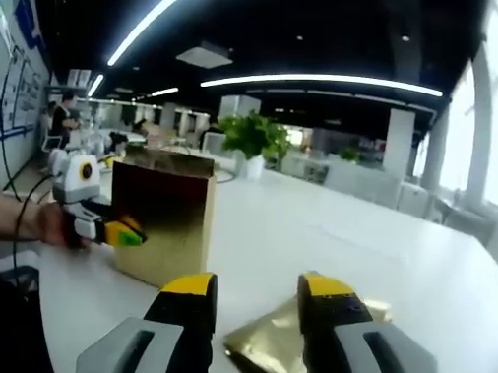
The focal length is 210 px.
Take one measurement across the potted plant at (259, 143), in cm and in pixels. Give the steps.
True size ≈ 29.0 cm
Endpoints: (229, 150), (287, 137)
Apparent size = sqrt((287 - 229)^2 + (150 - 137)^2) = 59 px
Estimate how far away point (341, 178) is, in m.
1.19
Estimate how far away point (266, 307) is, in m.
0.23
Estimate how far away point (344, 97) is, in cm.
509.8
